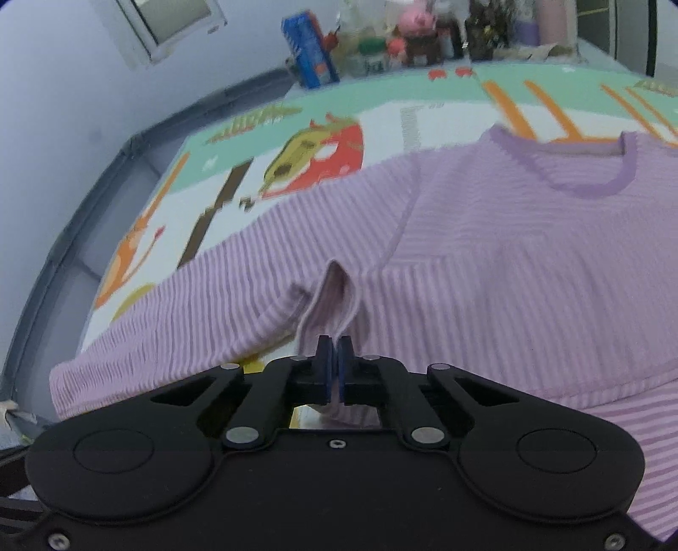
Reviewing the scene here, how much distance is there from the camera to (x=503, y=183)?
235 mm

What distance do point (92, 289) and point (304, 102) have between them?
1338 mm

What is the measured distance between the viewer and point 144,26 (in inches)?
40.56

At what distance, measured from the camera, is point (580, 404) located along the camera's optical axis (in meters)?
0.126

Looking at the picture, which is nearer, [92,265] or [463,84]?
[463,84]

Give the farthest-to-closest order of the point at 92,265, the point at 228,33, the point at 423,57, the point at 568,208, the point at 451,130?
the point at 92,265 → the point at 228,33 → the point at 423,57 → the point at 451,130 → the point at 568,208

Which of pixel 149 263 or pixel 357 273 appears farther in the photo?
pixel 149 263

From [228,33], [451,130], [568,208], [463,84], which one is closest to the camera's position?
[568,208]

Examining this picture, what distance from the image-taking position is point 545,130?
28.7 centimetres

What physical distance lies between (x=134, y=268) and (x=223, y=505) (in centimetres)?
42.7

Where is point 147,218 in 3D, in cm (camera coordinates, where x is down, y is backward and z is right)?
(-7.6, -45.9, -31.9)

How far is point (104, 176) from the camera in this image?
123.4 centimetres

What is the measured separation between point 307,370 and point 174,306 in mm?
235

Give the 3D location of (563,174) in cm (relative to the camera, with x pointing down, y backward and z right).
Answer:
(-7.9, -22.1, 20.2)

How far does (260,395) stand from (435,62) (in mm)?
597

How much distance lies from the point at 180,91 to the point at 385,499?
5.533 ft

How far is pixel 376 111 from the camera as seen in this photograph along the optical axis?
0.418 metres

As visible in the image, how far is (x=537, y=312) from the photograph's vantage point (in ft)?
0.554

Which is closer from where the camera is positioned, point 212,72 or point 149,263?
point 149,263

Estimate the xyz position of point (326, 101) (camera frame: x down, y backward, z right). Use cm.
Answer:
(-27.5, -48.9, -1.9)

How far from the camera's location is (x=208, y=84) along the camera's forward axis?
1.224m

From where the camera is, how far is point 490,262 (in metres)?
0.201

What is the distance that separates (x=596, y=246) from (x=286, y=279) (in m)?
0.247
